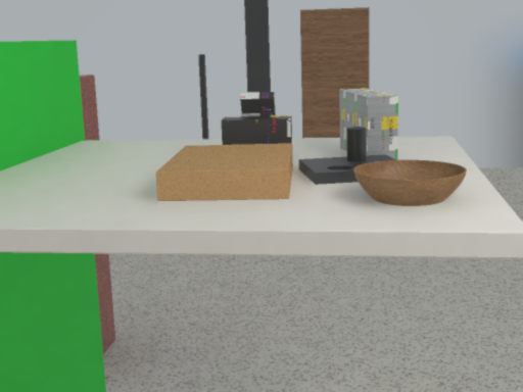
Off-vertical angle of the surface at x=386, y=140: 0 degrees
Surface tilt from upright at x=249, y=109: 28 degrees
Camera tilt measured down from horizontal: 12 degrees
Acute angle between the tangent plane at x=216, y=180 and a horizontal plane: 90 degrees
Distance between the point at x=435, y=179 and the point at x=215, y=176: 27.4 cm
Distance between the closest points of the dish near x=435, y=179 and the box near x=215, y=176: 8.2 cm
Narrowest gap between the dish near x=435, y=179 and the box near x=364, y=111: 17.9 cm
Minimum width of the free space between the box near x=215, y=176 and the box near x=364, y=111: 12.0 cm
